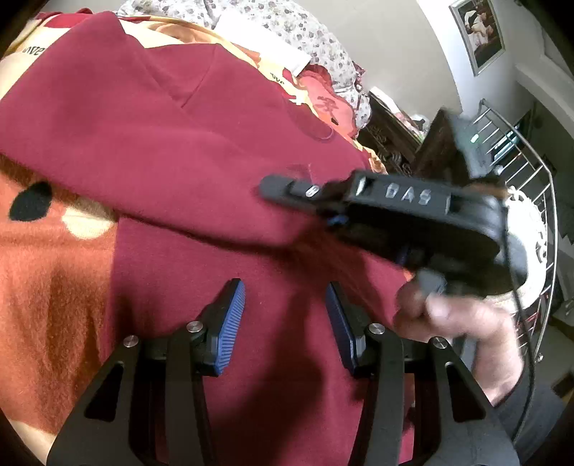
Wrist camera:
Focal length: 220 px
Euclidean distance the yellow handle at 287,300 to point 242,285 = no yellow handle visible
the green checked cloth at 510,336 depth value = not in view
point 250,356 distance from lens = 10.1 centimeters
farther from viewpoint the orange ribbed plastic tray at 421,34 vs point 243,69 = no orange ribbed plastic tray visible
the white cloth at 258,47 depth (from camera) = 58.9 centimeters
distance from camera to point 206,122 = 16.5 centimeters
